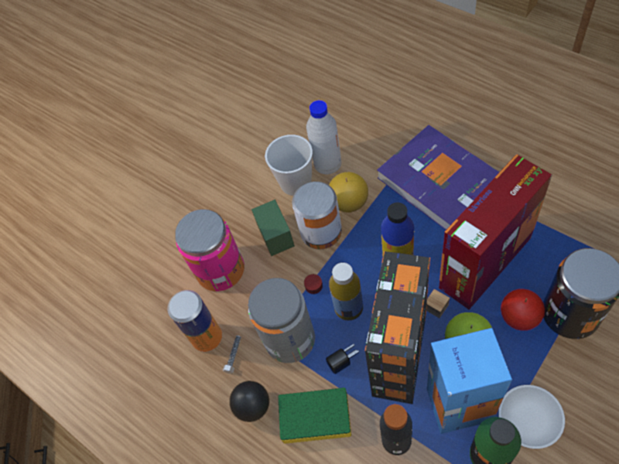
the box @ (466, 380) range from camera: 791 millimeters.
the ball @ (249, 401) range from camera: 956 millimeters.
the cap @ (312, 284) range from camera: 1088 millimeters.
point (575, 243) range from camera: 1083 millimeters.
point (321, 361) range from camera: 1035 millimeters.
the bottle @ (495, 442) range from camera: 815 millimeters.
